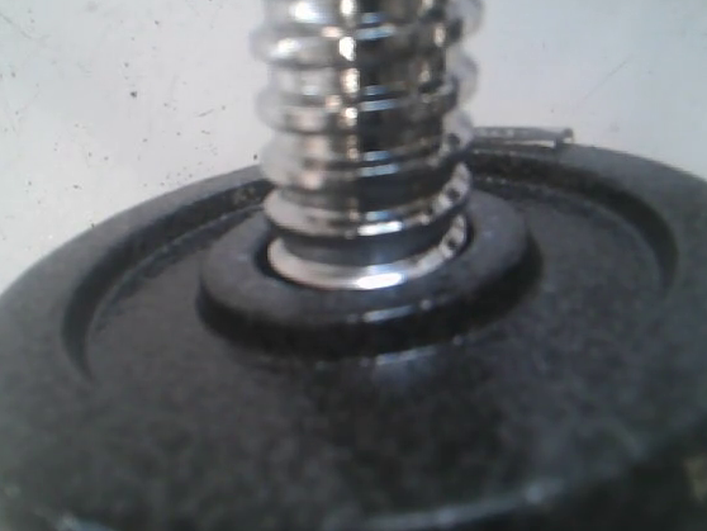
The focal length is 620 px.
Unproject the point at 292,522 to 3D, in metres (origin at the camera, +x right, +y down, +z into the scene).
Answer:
(-0.006, 0.023, 0.058)

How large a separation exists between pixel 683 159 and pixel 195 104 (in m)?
0.116

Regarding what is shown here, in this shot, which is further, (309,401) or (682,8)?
(682,8)

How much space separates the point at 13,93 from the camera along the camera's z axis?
12.8 cm

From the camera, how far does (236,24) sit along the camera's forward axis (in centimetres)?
12.7

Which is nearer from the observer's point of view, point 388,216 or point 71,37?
point 388,216

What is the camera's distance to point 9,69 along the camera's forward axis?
0.126m

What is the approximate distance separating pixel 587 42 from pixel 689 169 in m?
0.041

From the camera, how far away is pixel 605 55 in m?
0.142

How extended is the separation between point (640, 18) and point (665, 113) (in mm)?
23

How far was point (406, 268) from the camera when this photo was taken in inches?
3.38

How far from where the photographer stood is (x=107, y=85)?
0.129 meters

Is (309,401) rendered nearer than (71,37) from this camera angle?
Yes

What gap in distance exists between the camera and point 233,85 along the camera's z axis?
0.433 feet

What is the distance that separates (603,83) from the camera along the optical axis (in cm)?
14.4

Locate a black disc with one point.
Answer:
(357, 378)

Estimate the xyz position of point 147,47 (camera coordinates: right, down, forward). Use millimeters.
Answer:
(-42, -45, 127)

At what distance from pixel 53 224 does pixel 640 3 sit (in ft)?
0.460

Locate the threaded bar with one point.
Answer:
(365, 112)
